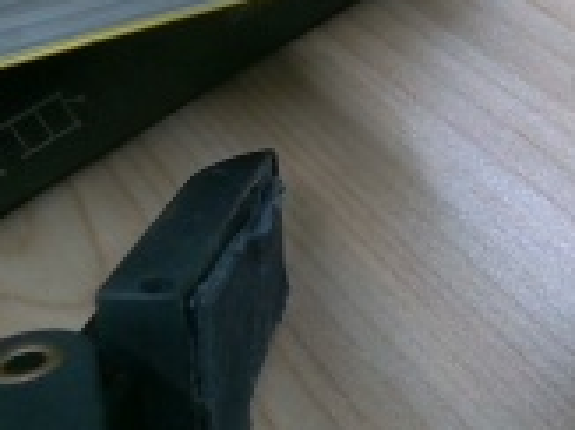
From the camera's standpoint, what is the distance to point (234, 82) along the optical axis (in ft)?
0.418

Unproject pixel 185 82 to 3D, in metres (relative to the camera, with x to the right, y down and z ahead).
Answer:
(-0.015, -0.020, 0.119)

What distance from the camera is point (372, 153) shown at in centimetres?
11.9

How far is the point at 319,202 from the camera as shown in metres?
0.117

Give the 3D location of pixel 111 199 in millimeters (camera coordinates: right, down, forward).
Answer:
(-25, -3, 120)

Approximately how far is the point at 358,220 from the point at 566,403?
3.9 centimetres

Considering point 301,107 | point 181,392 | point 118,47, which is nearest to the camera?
point 181,392

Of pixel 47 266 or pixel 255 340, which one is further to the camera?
pixel 47 266

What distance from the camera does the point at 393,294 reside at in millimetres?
110

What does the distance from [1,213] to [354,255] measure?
50 mm

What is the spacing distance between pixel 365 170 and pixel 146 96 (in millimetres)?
34

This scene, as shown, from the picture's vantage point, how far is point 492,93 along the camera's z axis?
0.401ft

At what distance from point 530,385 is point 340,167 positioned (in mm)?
43

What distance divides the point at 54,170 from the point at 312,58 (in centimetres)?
4.3

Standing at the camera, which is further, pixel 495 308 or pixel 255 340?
pixel 495 308

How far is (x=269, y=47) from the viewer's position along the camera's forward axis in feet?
0.414

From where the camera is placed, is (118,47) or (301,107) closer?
(118,47)

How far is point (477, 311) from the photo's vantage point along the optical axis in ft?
0.352

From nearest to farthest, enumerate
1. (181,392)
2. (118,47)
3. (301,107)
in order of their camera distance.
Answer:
(181,392), (118,47), (301,107)

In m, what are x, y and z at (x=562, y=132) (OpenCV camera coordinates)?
(0.044, -0.013, 0.118)

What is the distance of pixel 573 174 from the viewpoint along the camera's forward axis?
114 millimetres

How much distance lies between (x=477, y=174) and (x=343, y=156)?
21 mm

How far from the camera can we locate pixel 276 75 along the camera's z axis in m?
0.127
